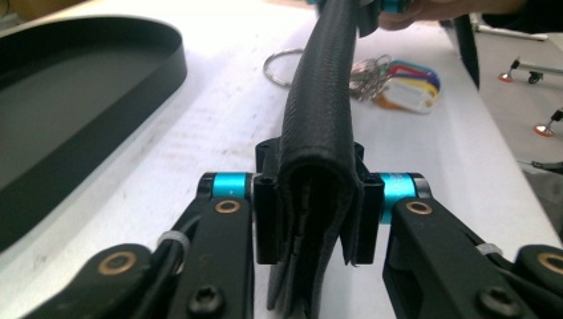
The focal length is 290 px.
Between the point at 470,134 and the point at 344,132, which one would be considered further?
the point at 470,134

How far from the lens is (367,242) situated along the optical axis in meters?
0.082

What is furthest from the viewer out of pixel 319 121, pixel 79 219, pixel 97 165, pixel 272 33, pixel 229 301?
pixel 272 33

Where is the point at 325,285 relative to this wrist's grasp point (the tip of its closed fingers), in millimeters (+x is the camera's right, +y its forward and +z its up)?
(12, 24, -53)

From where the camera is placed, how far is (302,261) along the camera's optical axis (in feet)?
0.283

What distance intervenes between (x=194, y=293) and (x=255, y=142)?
0.545ft

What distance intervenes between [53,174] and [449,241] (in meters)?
0.185

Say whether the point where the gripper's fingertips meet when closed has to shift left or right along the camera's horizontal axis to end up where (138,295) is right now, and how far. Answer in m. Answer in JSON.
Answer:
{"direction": "left", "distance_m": 0.036}

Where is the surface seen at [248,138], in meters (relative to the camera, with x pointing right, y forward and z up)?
(-0.024, 0.213, 0.015)

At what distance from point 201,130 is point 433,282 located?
0.192m

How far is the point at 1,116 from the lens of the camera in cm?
21.7

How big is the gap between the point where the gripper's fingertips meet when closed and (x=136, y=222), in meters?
0.103

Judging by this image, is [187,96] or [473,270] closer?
[473,270]

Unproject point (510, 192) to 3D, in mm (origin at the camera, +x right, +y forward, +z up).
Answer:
(149, 187, -21)

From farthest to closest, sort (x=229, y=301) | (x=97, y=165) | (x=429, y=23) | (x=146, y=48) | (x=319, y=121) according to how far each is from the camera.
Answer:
(x=429, y=23) → (x=146, y=48) → (x=97, y=165) → (x=319, y=121) → (x=229, y=301)

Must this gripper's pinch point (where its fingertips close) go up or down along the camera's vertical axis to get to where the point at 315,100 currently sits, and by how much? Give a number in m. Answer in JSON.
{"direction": "up", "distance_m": 0.024}

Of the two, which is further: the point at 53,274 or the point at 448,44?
the point at 448,44

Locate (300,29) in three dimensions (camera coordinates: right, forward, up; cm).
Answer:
(2.5, 38.1, 17.1)

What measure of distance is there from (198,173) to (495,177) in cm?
20.0

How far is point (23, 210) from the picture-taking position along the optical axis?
0.471 ft

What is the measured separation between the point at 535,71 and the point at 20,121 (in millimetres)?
2304

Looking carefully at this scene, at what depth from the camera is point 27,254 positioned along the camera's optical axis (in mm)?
141

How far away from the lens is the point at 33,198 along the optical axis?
147mm

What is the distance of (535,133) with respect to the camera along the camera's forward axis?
131.2 cm

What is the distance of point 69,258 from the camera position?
14.0 cm

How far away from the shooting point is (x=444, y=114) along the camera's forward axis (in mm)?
249
